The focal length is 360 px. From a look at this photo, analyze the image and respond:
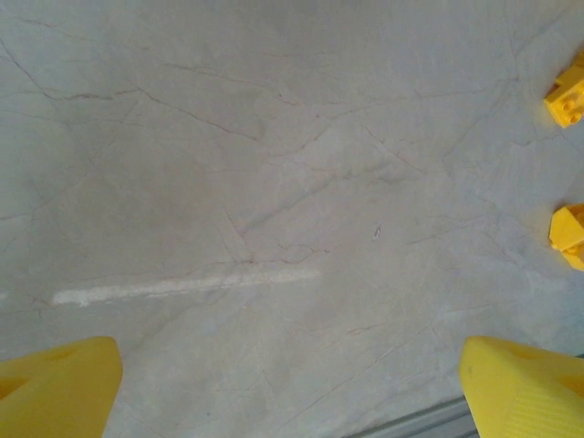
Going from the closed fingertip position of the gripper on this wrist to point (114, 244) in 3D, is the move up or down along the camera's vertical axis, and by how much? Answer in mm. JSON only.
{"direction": "up", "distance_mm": 24}

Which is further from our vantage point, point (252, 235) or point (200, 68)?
point (252, 235)

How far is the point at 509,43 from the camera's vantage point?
0.821ft

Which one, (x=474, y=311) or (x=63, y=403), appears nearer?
(x=63, y=403)

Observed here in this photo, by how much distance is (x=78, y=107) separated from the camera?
0.487 feet

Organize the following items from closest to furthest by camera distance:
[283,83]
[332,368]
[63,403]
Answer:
1. [63,403]
2. [283,83]
3. [332,368]

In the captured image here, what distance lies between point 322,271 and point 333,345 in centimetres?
5.8

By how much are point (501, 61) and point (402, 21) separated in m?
0.10

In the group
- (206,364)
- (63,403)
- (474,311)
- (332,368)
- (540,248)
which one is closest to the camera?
(63,403)

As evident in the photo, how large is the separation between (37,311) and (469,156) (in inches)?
11.02

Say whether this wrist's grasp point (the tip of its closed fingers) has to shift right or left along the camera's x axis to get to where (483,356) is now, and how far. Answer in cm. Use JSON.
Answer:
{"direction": "right", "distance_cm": 4.5}

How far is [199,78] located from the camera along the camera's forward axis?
0.17m

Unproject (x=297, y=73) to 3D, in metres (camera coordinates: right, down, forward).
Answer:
(0.005, -0.077, 0.187)

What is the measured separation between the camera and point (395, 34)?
0.681 feet

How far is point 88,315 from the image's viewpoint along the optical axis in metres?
0.17

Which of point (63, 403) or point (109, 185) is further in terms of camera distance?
point (109, 185)

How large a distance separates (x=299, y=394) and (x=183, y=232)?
0.470 feet

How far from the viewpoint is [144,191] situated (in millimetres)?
168

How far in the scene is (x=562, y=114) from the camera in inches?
11.05

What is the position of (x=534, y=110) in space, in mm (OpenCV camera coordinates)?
(196, -86, 280)

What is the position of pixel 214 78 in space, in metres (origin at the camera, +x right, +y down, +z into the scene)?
(-0.034, -0.068, 0.170)

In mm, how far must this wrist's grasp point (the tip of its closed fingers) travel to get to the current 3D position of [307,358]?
158

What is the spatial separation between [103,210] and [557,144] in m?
0.35

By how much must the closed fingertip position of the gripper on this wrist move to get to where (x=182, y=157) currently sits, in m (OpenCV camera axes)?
(-0.051, -0.065, 0.079)

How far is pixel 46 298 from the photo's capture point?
0.16 meters

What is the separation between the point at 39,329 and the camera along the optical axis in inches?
6.40

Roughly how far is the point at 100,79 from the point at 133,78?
1.3 cm
